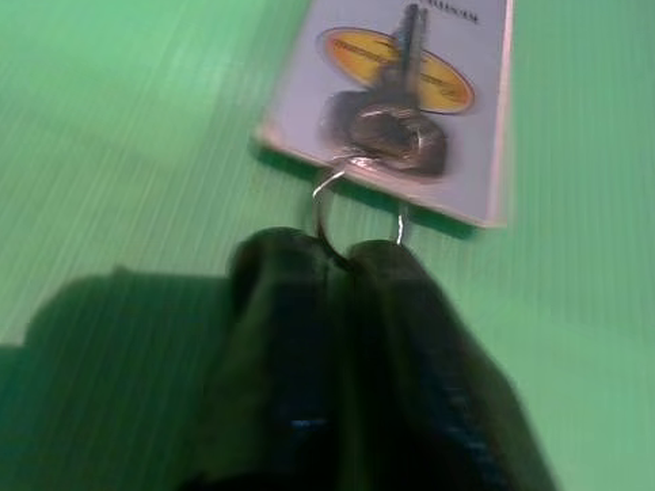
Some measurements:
how far away is the dark key at pixel column 392, row 120 from the camera in this shot
Give it in centimeters.
It's about 12.3 cm away.
how far away is the spot at pixel column 286, row 109 from the camera in this shot
Give it in centimeters.
It's about 11.9 cm away.
how far away is the spot at pixel column 373, row 57 from the camera in this shot
Give it in centimeters.
It's about 13.1 cm away.
how far away is the spot at pixel column 118, row 360 from the camera in this shot
Give it in centimeters.
It's about 9.8 cm away.
